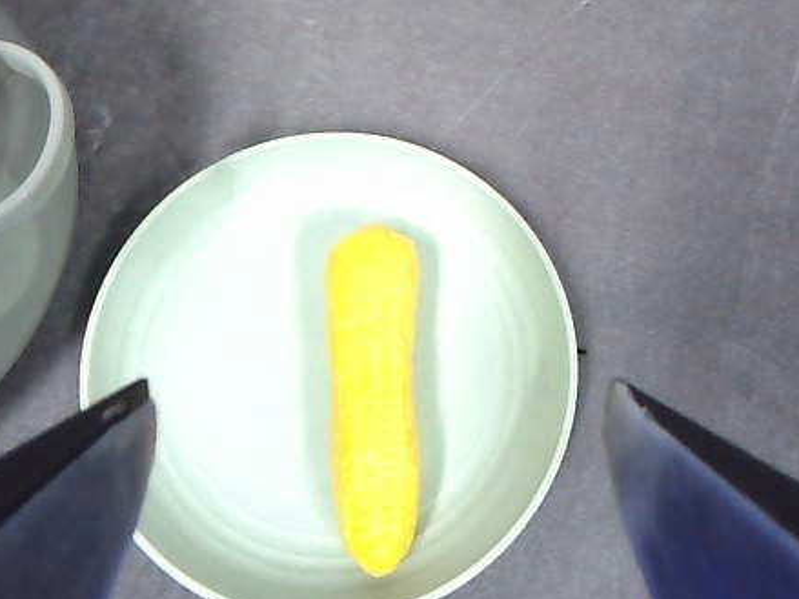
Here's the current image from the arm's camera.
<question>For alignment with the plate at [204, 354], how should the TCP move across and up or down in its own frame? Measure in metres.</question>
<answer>You'd move 0.077 metres to the left and 0.103 metres down.</answer>
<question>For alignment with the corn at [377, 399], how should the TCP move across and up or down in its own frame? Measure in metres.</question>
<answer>Aligning the claw with the corn at [377, 399] in the gripper's own frame takes 0.001 metres to the left and 0.099 metres down.</answer>
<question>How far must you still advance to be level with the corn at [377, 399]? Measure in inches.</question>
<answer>Looks like 6.2 inches.</answer>
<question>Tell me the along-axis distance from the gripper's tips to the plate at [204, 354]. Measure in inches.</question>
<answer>Looks like 7.9 inches.</answer>
